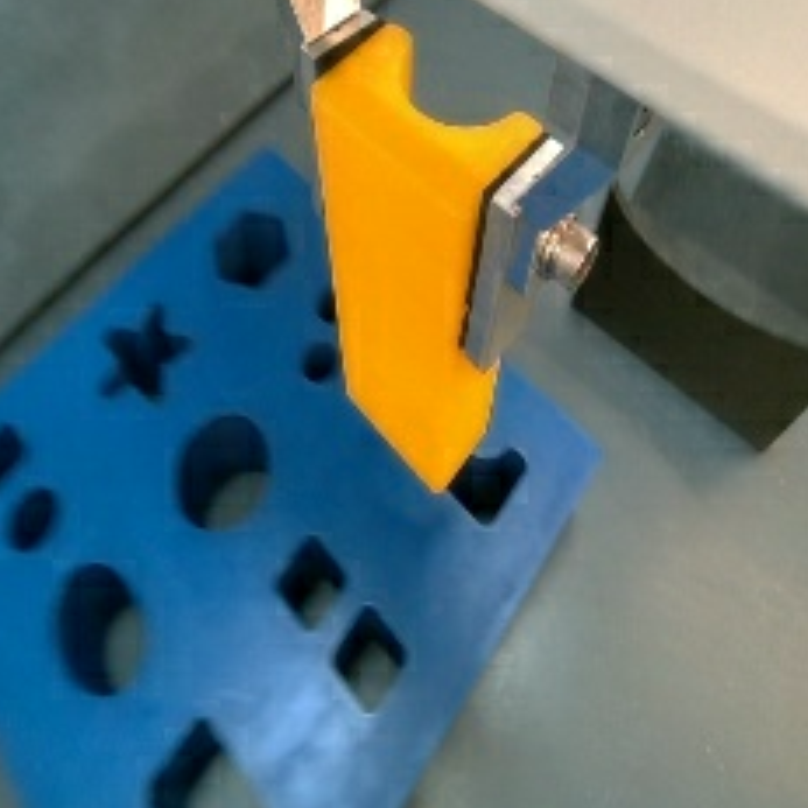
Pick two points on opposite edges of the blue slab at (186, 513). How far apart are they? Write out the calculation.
True size ≈ 22.8 cm
Opposite edges: (25, 369), (439, 740)
Apparent size = sqrt((439 - 25)^2 + (740 - 369)^2) = 556 px
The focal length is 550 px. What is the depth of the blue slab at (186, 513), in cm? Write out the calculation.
Distance from the camera = focal length * true size / apparent size = 550 * 22.8 / 556 = 22.6 cm
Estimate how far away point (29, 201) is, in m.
0.33
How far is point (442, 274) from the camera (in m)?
0.12
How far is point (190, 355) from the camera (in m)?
0.27
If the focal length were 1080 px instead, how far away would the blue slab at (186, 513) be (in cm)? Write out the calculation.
Distance from the camera = focal length * true size / apparent size = 1080 * 22.8 / 556 = 44.3 cm
